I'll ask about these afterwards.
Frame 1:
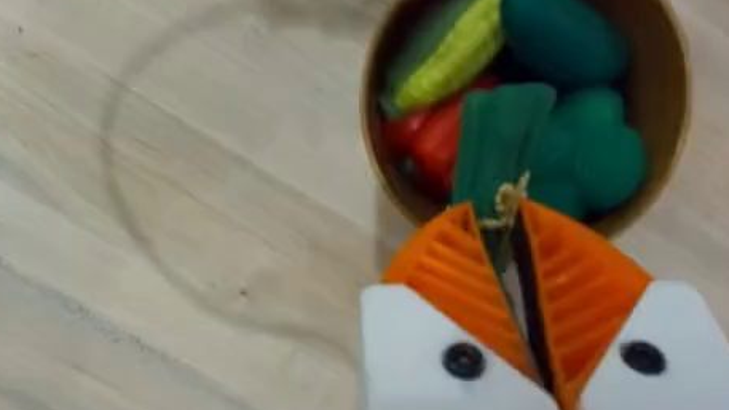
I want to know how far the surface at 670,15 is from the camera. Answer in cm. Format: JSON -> {"estimate_cm": 23.6}
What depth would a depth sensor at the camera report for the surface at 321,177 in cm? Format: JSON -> {"estimate_cm": 32.3}
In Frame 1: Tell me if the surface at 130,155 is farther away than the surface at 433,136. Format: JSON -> {"estimate": true}
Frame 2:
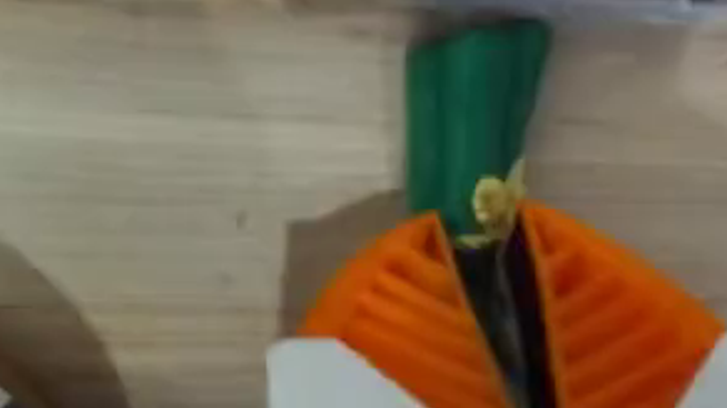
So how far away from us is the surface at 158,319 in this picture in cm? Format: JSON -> {"estimate_cm": 17.8}
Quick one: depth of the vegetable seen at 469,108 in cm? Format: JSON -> {"estimate_cm": 18.2}
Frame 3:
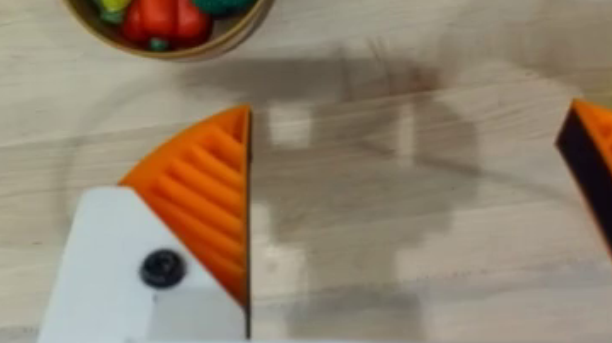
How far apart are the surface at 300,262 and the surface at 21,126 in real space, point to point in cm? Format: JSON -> {"estimate_cm": 22.0}
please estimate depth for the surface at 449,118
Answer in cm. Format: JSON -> {"estimate_cm": 43.9}
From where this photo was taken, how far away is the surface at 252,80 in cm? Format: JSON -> {"estimate_cm": 43.3}
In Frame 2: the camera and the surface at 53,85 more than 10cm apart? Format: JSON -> {"estimate": true}
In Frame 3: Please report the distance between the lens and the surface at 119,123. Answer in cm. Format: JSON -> {"estimate_cm": 42.9}
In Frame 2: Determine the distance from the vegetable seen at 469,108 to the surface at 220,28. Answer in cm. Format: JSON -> {"estimate_cm": 5.1}
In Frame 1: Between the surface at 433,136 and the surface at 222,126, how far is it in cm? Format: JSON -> {"estimate_cm": 12.0}
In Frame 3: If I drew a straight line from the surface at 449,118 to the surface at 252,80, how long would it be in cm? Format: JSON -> {"estimate_cm": 14.1}
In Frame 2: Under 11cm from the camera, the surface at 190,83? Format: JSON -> {"estimate": false}
